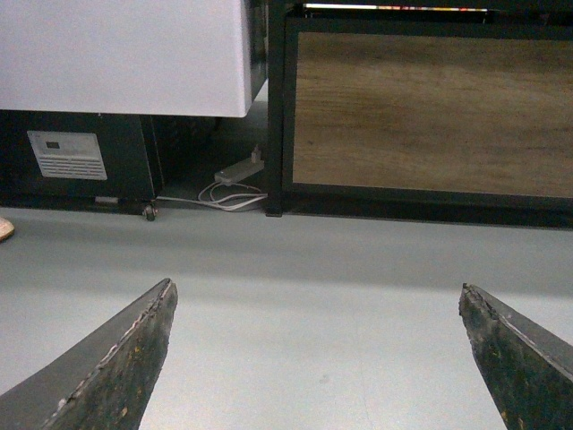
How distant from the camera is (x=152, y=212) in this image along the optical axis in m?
1.099

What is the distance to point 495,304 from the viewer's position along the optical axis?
0.087 m

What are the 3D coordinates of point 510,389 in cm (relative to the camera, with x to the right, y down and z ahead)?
(5.1, 3.9, 8.0)

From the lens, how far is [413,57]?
0.869 metres

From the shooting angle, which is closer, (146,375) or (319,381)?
(146,375)

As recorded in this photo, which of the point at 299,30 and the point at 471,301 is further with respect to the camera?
the point at 299,30

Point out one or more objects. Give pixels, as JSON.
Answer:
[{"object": "freezer", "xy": [125, 55]}, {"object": "cable", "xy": [227, 193]}]

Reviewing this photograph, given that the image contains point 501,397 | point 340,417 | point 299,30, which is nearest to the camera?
point 501,397

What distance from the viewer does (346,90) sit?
36.31 inches

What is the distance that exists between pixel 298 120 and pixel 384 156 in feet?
0.858

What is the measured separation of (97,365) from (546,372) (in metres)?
0.087

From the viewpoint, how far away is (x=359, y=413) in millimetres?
630

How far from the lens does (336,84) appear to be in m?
0.911

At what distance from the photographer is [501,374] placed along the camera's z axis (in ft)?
0.269

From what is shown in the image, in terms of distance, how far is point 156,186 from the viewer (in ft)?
3.711

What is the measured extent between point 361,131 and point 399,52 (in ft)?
0.692

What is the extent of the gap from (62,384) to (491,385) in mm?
93

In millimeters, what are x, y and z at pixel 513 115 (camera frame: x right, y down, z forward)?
(593, -269, 922)
